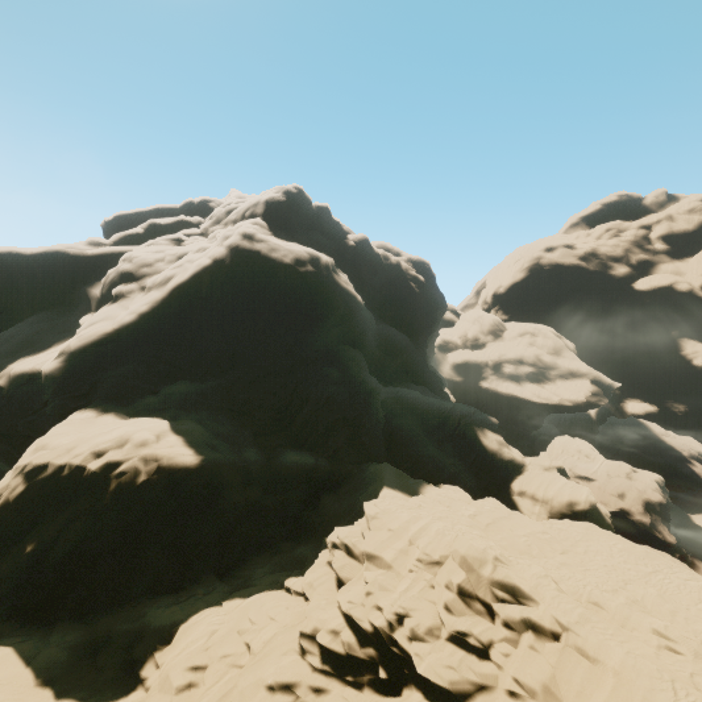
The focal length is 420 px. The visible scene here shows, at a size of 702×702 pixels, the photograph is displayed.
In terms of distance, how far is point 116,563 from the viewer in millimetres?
19482

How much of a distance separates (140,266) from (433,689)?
3693cm

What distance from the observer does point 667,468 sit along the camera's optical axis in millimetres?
63522

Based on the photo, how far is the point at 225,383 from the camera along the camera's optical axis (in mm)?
31638

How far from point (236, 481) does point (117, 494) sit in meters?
5.96

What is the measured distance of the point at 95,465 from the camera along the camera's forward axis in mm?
20733

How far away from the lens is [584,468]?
53.0 m

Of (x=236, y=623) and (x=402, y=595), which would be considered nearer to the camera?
(x=402, y=595)

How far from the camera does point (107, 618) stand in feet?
59.6

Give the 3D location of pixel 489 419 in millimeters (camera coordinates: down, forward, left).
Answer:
(6968, 43342, -14363)

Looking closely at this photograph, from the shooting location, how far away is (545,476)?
36.3 metres

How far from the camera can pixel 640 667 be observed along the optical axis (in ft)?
39.0

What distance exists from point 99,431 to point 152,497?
5.39 m

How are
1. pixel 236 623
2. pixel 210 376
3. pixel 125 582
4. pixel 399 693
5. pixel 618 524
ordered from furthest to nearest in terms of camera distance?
pixel 618 524, pixel 210 376, pixel 125 582, pixel 236 623, pixel 399 693

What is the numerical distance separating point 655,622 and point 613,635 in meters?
3.36

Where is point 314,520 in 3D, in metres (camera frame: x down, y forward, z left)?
(9.93, 25.55, 2.11)

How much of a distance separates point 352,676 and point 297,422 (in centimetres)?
1870

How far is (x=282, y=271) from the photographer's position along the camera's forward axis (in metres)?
36.3

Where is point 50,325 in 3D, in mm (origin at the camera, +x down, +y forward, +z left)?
(-2190, 36017, 24754)

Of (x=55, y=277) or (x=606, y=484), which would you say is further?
(x=606, y=484)

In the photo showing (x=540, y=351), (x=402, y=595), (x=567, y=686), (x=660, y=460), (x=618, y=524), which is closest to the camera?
(x=567, y=686)

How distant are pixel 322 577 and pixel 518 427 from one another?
6867cm
